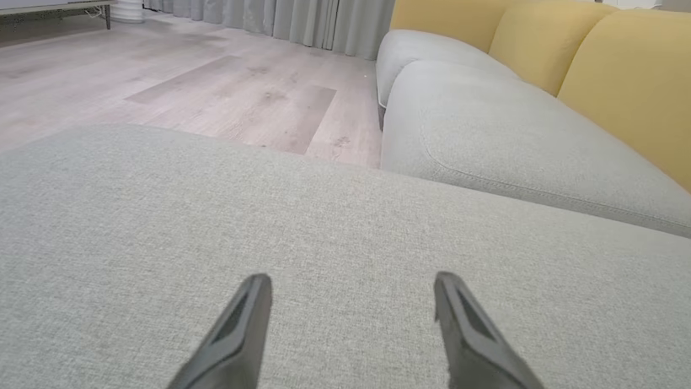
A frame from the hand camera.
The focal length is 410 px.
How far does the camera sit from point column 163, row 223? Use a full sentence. As far as I can tell, point column 163, row 223 is 11.3in from the camera.
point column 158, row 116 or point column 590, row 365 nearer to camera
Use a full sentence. Comparing point column 158, row 116 with point column 590, row 365, the nearer to the camera is point column 590, row 365.
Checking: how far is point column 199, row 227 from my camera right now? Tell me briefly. The camera is separated from point column 199, row 227 by 11.4in.
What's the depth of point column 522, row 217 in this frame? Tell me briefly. The camera depth at point column 522, row 217 is 16.2in.
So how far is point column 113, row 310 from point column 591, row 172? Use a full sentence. Measured in 3D, the distance from point column 113, row 310 to point column 591, row 172 is 28.5in.
